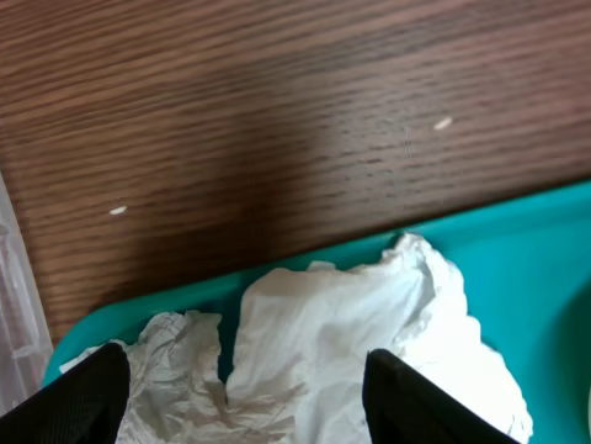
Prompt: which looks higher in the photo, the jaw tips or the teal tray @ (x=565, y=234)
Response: The teal tray @ (x=565, y=234)

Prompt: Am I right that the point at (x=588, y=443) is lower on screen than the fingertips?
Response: Yes

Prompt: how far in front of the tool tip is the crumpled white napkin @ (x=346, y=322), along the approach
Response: About 2.6 centimeters

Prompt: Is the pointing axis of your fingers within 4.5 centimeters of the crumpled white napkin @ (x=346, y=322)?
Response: Yes

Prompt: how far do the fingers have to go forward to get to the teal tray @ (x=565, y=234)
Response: About 4.5 centimeters

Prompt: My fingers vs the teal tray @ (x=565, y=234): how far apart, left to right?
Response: Right by 10.6 centimeters

